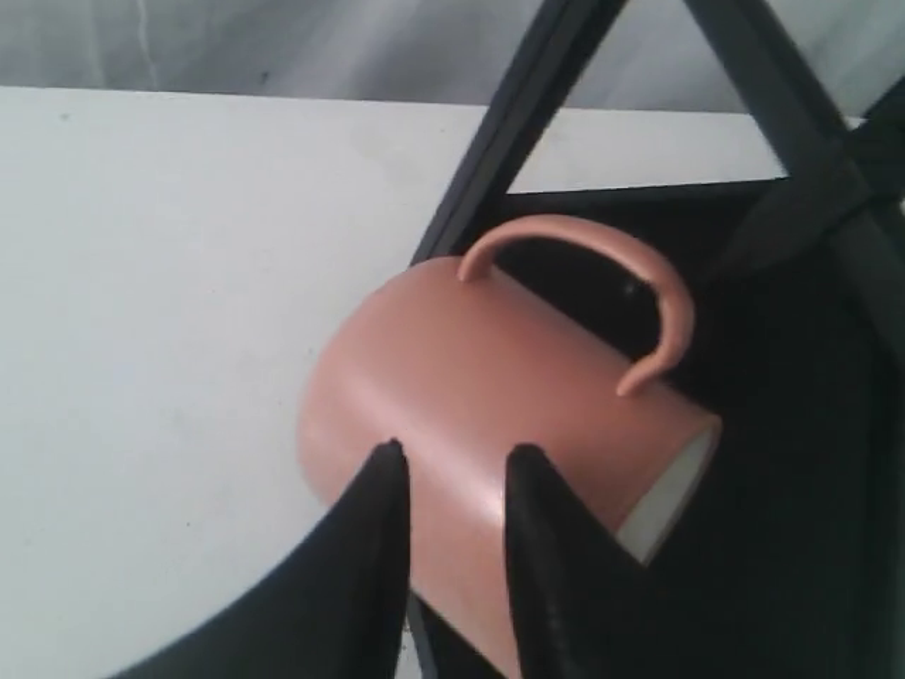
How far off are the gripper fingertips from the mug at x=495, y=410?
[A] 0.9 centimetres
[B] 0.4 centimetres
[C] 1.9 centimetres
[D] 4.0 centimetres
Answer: D
